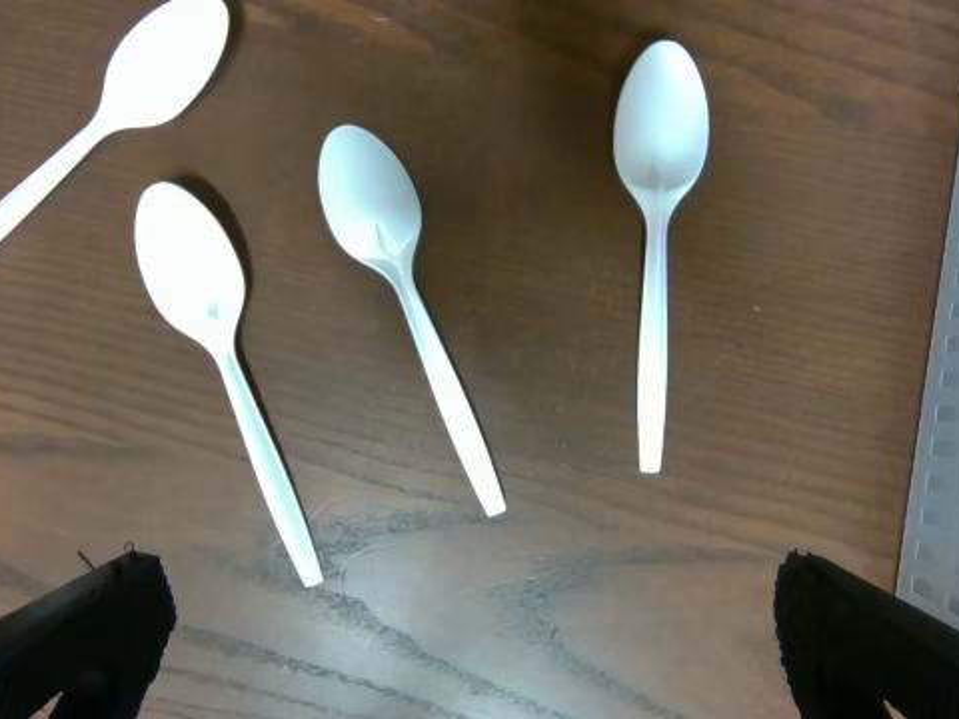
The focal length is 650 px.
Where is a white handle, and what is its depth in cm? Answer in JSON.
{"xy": [262, 450], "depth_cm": 26.2}
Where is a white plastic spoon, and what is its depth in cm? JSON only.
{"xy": [662, 112], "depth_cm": 25.3}
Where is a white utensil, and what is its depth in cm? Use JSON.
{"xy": [364, 180], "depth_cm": 25.8}
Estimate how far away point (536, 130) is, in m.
0.27
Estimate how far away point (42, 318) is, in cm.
26.3
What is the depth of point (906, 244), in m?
0.27
